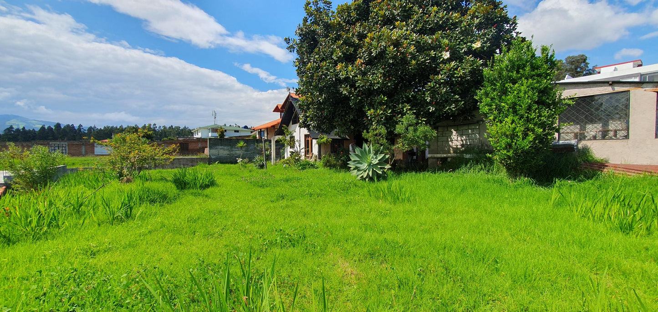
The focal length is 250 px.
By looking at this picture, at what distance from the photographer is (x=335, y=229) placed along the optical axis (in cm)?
372

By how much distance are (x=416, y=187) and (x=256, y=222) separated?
390 centimetres

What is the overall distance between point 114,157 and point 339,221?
23.2 feet

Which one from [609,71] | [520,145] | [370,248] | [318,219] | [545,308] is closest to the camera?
[545,308]

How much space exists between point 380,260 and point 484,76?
6.54 m

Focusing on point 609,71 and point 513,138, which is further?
point 609,71

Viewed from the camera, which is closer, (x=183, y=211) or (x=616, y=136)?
(x=183, y=211)

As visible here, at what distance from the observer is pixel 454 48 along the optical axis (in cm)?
812

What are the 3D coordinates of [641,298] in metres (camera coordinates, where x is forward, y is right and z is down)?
(2.01, 2.53, 1.15)

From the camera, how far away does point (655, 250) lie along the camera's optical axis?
2.77 metres

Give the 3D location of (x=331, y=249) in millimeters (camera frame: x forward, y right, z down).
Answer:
(3105, 28, 1168)

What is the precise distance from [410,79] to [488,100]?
325 cm

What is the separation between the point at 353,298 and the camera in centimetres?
215

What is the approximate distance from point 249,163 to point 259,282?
1323 centimetres

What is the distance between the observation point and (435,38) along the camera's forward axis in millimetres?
8109

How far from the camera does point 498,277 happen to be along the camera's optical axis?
2389 mm

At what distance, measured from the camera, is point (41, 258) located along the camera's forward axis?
9.17 ft

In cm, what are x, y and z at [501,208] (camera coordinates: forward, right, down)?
(442, 306, 94)

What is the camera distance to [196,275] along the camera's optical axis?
2.41 metres

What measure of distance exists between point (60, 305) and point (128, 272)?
544mm

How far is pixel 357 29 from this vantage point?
31.1 feet

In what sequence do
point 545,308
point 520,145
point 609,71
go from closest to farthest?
1. point 545,308
2. point 520,145
3. point 609,71
